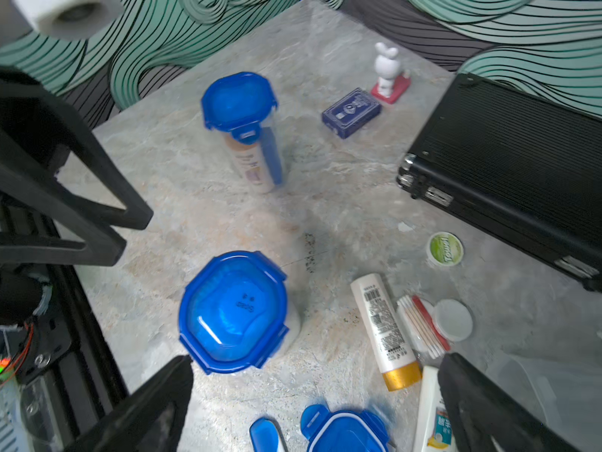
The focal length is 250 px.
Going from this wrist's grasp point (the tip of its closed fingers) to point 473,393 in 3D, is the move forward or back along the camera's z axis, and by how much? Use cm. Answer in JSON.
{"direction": "back", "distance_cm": 1.9}

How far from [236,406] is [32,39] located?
625 mm

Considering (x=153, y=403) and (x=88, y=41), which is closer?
(x=153, y=403)

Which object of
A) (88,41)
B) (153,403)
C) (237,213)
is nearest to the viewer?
(153,403)

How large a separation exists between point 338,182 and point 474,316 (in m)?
0.254

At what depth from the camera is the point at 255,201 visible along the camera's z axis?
0.413 metres

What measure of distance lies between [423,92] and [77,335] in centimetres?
66.2

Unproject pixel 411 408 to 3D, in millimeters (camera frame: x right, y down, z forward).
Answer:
(125, 192, 284)

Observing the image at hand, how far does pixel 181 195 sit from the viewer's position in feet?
1.421

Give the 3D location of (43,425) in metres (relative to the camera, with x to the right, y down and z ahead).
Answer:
(-0.302, 0.218, 0.313)

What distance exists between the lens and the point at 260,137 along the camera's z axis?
1.019 ft

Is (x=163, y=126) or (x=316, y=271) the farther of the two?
(x=163, y=126)

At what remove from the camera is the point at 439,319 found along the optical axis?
12.22 inches

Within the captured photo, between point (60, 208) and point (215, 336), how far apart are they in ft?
0.403

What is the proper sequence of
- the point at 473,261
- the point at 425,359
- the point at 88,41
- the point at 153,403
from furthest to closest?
the point at 88,41 → the point at 473,261 → the point at 425,359 → the point at 153,403

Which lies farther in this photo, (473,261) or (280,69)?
(280,69)

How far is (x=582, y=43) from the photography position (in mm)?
332

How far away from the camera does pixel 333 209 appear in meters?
0.391

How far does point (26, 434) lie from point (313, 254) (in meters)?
0.391

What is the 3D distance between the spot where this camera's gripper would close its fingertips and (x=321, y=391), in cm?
24.2

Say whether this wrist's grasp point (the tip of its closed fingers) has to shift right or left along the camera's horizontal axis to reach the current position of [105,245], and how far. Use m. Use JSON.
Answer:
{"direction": "left", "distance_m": 0.107}

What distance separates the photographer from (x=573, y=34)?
334 millimetres

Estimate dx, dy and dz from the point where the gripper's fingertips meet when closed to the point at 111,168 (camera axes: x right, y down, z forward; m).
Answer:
(-0.122, -0.083, 0.066)

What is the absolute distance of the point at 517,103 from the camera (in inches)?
14.35

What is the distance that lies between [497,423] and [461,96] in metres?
0.436

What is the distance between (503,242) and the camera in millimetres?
339

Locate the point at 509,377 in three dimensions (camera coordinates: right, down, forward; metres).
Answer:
(0.241, 0.163, 0.285)
